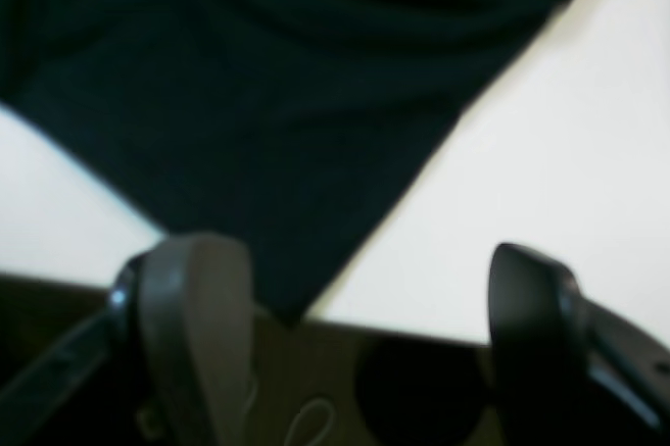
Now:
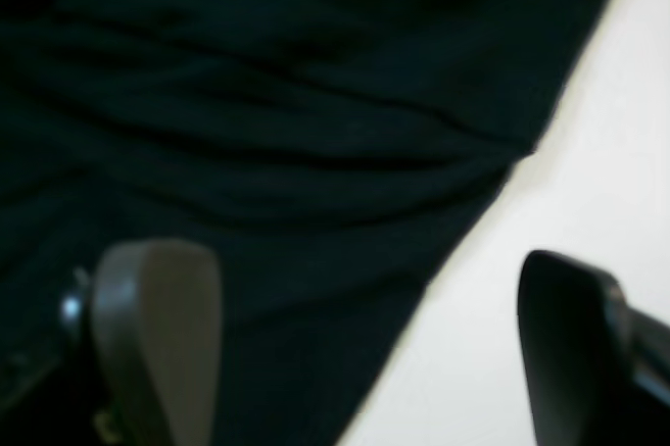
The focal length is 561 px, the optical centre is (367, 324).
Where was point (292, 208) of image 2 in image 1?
[347, 27]
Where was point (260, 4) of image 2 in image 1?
out of view
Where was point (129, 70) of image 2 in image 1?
out of view
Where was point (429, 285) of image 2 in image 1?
[461, 117]
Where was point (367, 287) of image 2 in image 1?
[409, 104]
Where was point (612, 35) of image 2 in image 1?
out of view
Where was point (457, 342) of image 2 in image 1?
[486, 168]
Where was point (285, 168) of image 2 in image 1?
out of view
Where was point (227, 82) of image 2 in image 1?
out of view
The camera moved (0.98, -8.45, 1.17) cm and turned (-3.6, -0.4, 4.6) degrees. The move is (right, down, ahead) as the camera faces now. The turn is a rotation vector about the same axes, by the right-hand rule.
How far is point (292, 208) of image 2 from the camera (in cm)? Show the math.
In image 1: (347, 27)
Lens distortion: small
With the camera's turn undone = (347, 27) rotated by (3.6, 0.4, -4.6) degrees = (324, -17)
Disparity in y = -17 - 208 = -225 px
Pixels from centre = -17 - 324 = -341 px
Depth = (focal length · move down - pixels from centre · move ahead) / disparity = (561 · (-8.45) - (-341) · 1.17) / (-225) = (-4740.45 - (-398.97)) / (-225) = -4341.48 / (-225) = 19.3 cm
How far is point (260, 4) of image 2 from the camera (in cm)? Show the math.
In image 1: out of view, so can't triangulate
Estimated depth ≈ 19.5 cm
